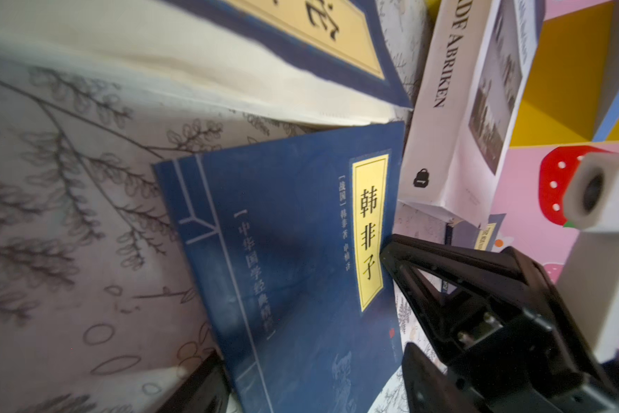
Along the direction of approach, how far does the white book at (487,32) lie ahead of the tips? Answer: 13.7 cm.
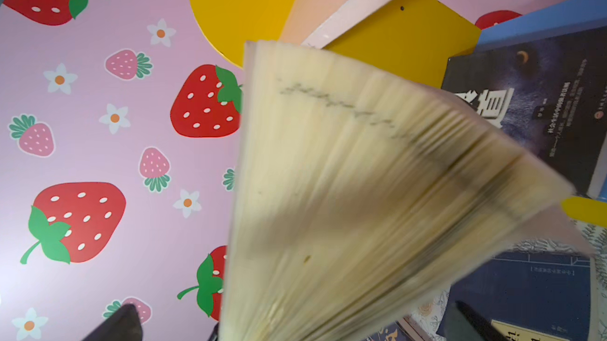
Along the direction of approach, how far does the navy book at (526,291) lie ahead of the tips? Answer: 21.1 cm.
